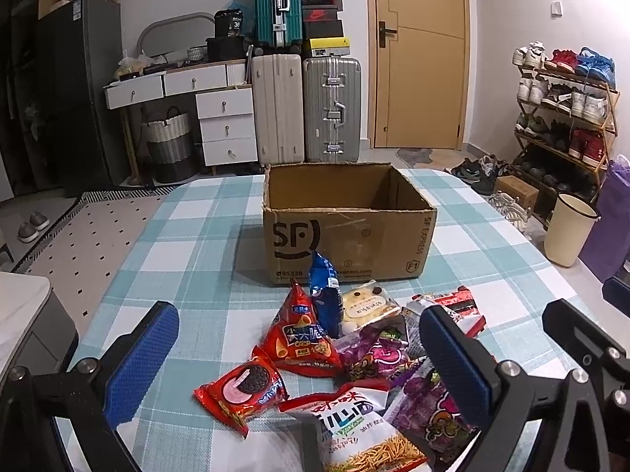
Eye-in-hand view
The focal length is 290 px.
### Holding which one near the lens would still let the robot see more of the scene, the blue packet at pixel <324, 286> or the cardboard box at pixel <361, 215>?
The blue packet

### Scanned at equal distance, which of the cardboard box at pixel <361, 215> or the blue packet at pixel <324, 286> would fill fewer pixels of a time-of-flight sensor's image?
The blue packet

